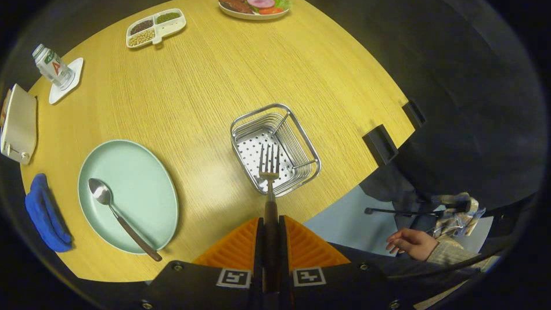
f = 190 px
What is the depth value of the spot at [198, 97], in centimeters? About 29.6 centimetres.
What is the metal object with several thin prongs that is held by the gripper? It is a fork.
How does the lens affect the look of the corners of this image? The corners are darkened, as is typical of a wide fisheye lens.
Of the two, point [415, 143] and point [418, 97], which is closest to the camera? Point [418, 97].
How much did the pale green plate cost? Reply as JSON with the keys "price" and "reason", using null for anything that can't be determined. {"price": null, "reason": "The photo doesn't show what the plate cost."}
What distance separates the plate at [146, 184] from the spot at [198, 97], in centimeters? That's roughly 19.1 centimetres.
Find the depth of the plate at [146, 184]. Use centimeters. Somewhere near 23.1 centimetres.
